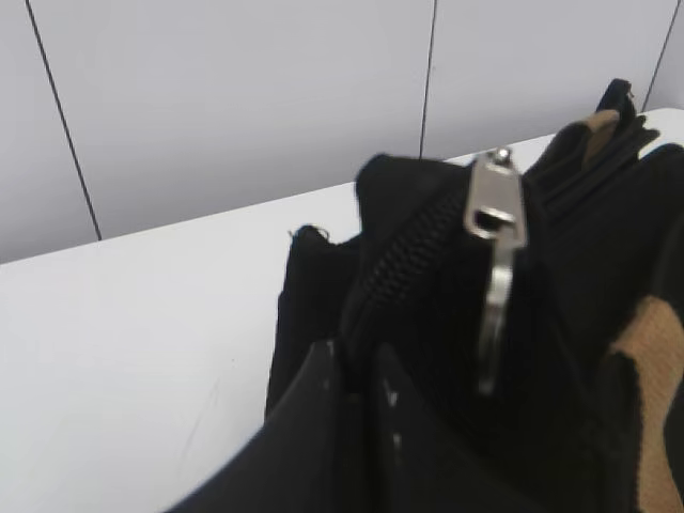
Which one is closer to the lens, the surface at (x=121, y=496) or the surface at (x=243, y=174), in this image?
the surface at (x=121, y=496)
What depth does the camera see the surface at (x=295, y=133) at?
~57.9 centimeters
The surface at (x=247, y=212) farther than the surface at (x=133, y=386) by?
~17.7 centimeters
